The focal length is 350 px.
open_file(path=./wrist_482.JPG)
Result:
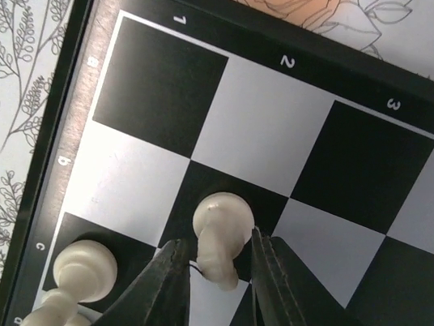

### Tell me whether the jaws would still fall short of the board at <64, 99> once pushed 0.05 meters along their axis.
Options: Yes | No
No

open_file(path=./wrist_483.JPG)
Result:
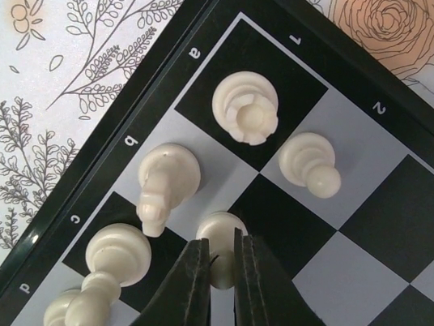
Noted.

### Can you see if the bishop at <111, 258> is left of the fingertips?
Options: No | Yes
Yes

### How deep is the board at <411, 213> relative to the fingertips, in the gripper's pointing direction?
0.016 meters

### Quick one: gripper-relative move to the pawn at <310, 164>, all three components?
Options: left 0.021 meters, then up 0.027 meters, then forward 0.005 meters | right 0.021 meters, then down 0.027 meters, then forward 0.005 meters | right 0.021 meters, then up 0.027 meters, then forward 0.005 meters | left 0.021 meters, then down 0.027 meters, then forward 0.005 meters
right 0.021 meters, then up 0.027 meters, then forward 0.005 meters

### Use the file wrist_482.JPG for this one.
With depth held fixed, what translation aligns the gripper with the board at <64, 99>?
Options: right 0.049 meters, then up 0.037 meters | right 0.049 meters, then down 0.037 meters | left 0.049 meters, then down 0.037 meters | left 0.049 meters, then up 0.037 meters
left 0.049 meters, then up 0.037 meters

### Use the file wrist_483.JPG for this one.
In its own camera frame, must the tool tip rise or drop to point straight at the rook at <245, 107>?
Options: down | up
up

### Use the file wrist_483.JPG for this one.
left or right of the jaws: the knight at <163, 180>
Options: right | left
left

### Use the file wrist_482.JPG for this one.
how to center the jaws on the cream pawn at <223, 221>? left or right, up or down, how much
left 0.002 meters, then up 0.007 meters

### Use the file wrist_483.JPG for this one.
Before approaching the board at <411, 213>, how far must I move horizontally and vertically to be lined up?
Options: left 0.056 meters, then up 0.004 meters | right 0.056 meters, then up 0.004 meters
right 0.056 meters, then up 0.004 meters

